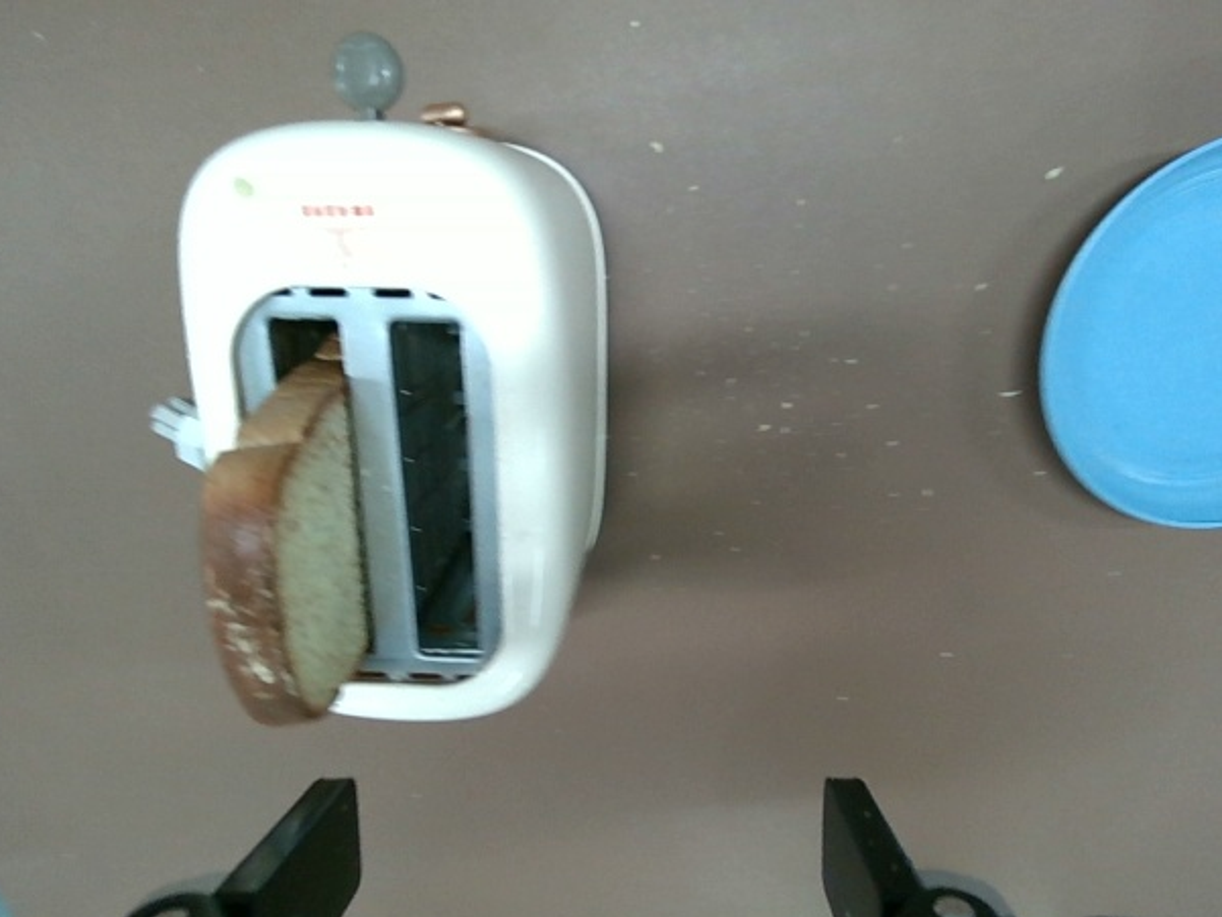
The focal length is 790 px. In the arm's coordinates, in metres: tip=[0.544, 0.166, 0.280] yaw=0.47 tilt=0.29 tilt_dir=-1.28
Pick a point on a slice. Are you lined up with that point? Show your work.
Slice: at (281, 533)
Spot straight below the gripper: (650, 418)
Error right in the picture ≈ -0.096 m
Error up in the picture ≈ 0.028 m (as if seen from straight overhead; perspective puts the point's pixel below the landing spot)
Picture right, in the arm's axes = (cos(yaw), sin(yaw)) = (cos(0.47), sin(0.47)) = (0.892, 0.453)
Picture up, in the arm's axes = (-sin(yaw), cos(yaw)) = (-0.453, 0.892)
Move = error right × picture right + error up × picture up = -0.096 × (0.892, 0.453) + 0.028 × (-0.453, 0.892) = (-0.098, -0.019) m
Goal = tip + move = (0.544, 0.166) + (-0.098, -0.019) = (0.446, 0.147) m
Distance to move = √((-0.098)² + (-0.019)²) = 0.100 m
Lined up (within 0.02 m)? 0.100 ≥ 0.02, so no
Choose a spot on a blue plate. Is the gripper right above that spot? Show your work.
Blue plate: at (1162, 367)
Spot straight below the gripper: (650, 418)
Error right in the picture ≈ 0.271 m
Error up in the picture ≈ 0.025 m
Picture right, in the arm's axes = (cos(yaw), sin(yaw)) = (cos(0.47), sin(0.47)) = (0.892, 0.453)
Picture up, in the arm's axes = (-sin(yaw), cos(yaw)) = (-0.453, 0.892)
Move = error right × picture right + error up × picture up = 0.271 × (0.892, 0.453) + 0.025 × (-0.453, 0.892) = (0.230, 0.145) m
Goal = tip + move = (0.544, 0.166) + (0.230, 0.145) = (0.774, 0.311) m
Distance to move = √(0.230² + 0.145²) = 0.272 m
Lined up (within 0.02 m)? 0.272 ≥ 0.02, so no
